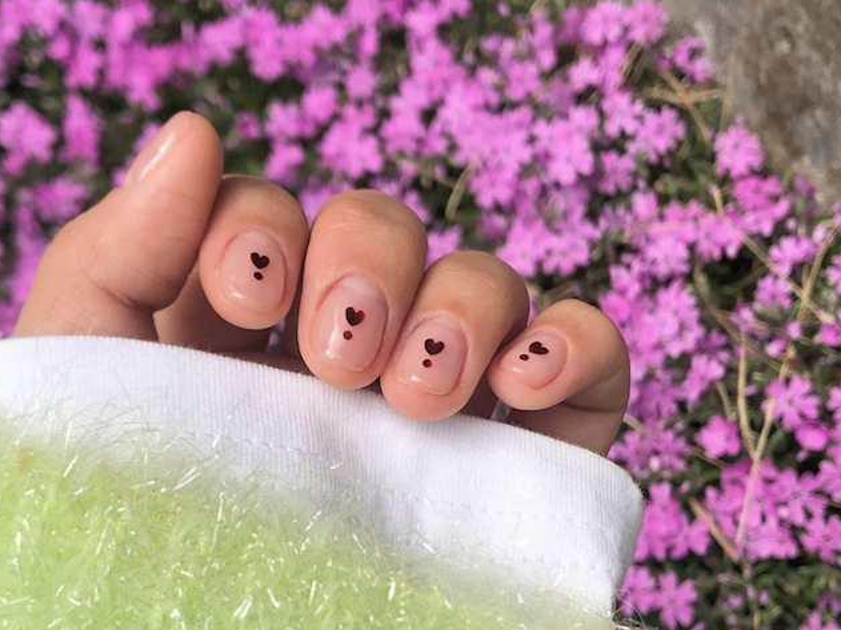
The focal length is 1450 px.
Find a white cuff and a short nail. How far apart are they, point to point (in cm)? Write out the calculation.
White cuff: at (333, 453), depth ≈ 21.6 cm
Short nail: at (351, 324), depth ≈ 21.7 cm
Gap in the image plane ≈ 2.0 cm
Depth gap = 21.7 - 21.6 = 0.1 cm
Total distance = √(gap in the image plane² + depth gap²) = √(2.0² + 0.1²) = 2.0 cm
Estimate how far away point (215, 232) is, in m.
0.23
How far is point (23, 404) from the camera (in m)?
0.20
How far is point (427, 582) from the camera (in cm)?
20.5
